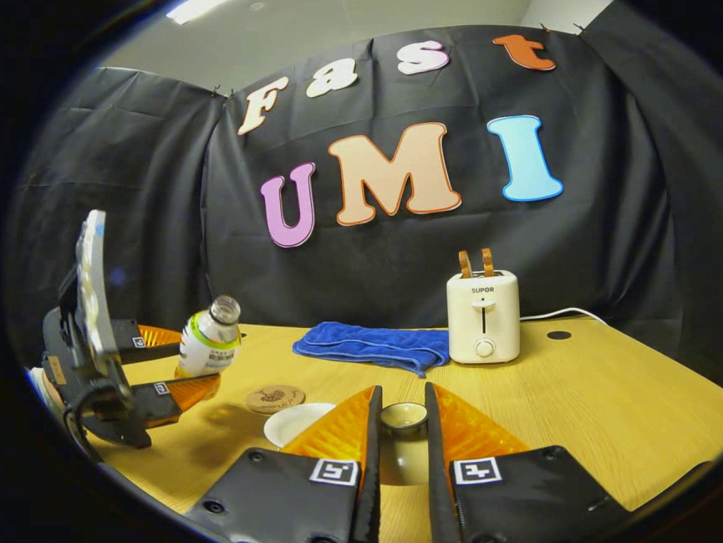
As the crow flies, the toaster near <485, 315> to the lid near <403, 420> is 33 centimetres.
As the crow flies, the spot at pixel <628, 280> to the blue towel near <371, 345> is 65 centimetres.
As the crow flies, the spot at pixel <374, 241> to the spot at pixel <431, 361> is 47 centimetres.
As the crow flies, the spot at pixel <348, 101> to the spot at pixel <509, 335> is 103 centimetres.
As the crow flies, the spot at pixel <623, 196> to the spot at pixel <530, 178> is 27 centimetres.
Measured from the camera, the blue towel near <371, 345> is 52 centimetres away.
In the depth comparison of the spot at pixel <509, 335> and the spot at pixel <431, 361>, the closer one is the spot at pixel <509, 335>.
